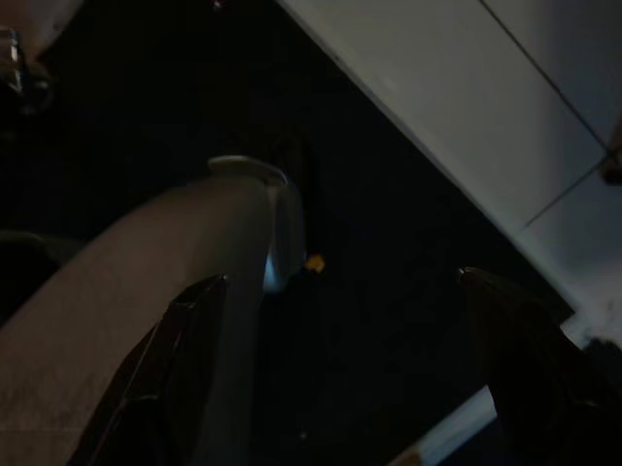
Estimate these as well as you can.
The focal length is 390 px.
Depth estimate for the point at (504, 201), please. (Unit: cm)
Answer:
59.4
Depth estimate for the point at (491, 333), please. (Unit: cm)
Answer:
9.3
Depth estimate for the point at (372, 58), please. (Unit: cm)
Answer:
56.9
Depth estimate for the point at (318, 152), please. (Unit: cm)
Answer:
58.5
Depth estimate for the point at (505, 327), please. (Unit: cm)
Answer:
8.5
